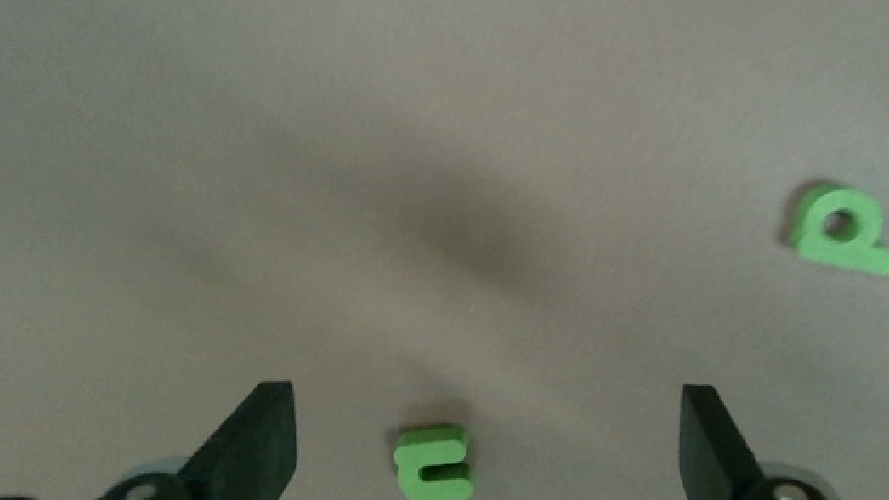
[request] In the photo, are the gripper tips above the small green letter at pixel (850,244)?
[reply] no
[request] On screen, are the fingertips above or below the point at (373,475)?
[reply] above
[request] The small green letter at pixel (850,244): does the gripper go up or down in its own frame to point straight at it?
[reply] up
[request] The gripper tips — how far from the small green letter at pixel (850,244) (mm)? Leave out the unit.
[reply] 123
